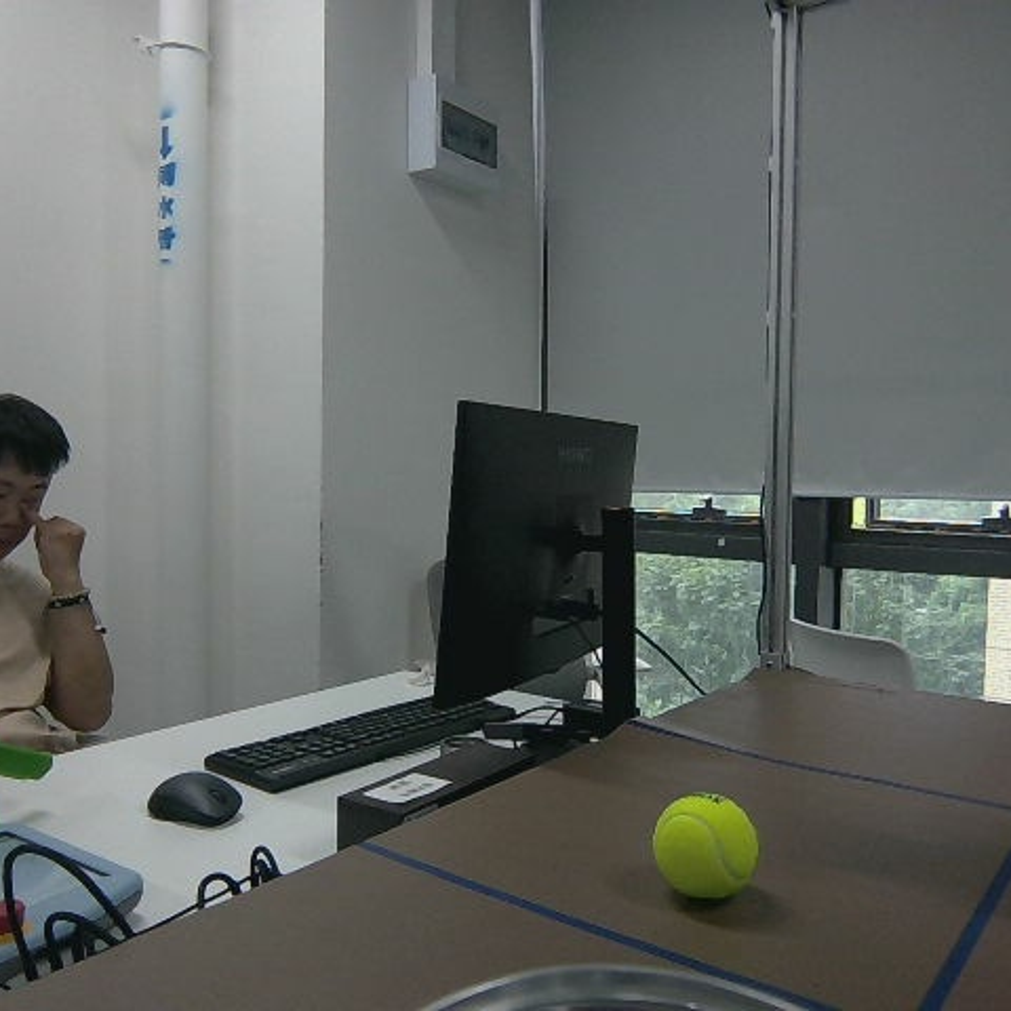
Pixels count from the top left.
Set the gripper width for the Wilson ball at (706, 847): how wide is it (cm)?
approximately 6.7 cm
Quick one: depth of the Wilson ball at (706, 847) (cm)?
approximately 62.8 cm
